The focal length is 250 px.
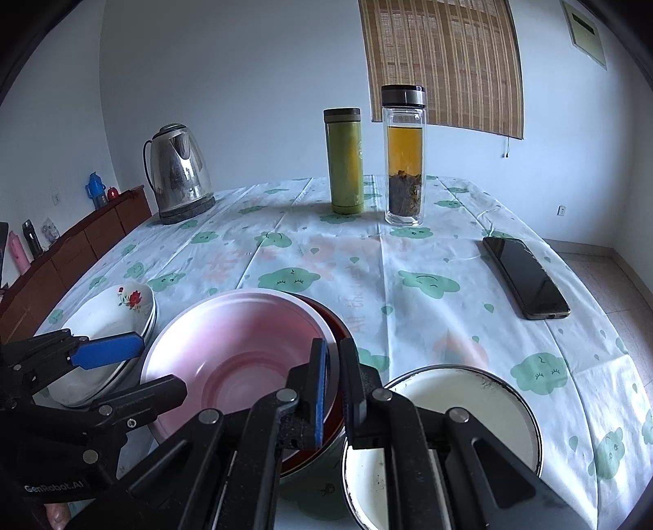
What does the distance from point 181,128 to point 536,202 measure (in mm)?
2311

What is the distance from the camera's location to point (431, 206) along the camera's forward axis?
43.1 cm

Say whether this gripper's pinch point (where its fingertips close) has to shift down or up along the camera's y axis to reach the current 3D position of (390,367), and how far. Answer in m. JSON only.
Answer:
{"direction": "down", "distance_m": 0.030}

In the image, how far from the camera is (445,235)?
1.113ft

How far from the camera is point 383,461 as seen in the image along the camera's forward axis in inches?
4.85

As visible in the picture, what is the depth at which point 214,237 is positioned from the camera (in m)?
0.403

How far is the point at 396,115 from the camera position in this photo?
0.285 metres

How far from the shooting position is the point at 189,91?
128.1cm

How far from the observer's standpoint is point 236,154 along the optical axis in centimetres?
160.7

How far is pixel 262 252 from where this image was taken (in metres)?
0.337

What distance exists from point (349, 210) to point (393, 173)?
4.18 inches

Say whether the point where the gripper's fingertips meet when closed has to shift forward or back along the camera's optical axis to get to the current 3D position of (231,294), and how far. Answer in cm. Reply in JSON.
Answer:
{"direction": "forward", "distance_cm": 2.9}

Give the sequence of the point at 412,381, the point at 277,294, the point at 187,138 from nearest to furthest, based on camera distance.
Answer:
the point at 412,381
the point at 277,294
the point at 187,138

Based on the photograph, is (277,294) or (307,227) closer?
(277,294)

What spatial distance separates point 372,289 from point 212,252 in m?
0.254

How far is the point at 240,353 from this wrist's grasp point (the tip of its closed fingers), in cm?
7.4

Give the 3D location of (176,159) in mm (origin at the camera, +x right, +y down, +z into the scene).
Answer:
(-357, -285, 460)

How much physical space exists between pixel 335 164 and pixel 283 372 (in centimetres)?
34.7

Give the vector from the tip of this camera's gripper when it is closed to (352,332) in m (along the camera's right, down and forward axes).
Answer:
(0.020, 0.008, 0.085)

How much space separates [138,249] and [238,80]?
1.589 meters

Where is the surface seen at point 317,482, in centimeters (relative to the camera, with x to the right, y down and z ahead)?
(-0.7, 12.2, 11.5)

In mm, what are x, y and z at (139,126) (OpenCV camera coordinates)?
(-1708, -1390, 1439)

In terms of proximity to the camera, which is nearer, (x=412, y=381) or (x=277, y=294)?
(x=412, y=381)

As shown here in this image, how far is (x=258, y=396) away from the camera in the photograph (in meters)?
0.150

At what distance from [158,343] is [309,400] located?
112 mm

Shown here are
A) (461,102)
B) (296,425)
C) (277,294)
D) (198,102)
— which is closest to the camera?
(296,425)

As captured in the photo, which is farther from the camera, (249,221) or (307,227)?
(249,221)
